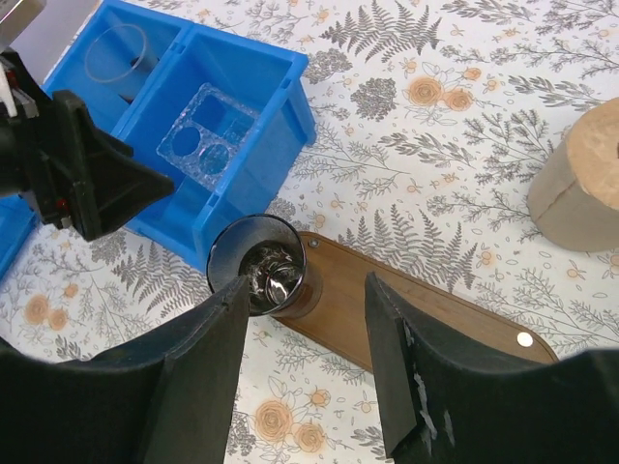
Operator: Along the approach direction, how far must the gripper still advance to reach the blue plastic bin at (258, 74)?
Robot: Along the gripper's pointing direction, the blue plastic bin at (258, 74) lies ahead of the fingertips by 13.3 inches.
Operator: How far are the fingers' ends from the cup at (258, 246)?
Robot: The straight-line distance between the gripper tips and the cup at (258, 246) is 8.1 inches.
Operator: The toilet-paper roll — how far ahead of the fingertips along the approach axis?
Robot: The toilet-paper roll lies ahead of the gripper tips, along the gripper axis, by 5.4 inches.
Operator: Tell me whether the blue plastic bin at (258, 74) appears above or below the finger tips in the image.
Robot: In the image, the blue plastic bin at (258, 74) is above the finger tips.
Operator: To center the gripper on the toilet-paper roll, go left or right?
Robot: The toilet-paper roll is positioned to the gripper's right.
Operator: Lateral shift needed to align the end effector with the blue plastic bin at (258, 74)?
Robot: With respect to the gripper tips, the lateral displacement of the blue plastic bin at (258, 74) is 2.3 inches left.
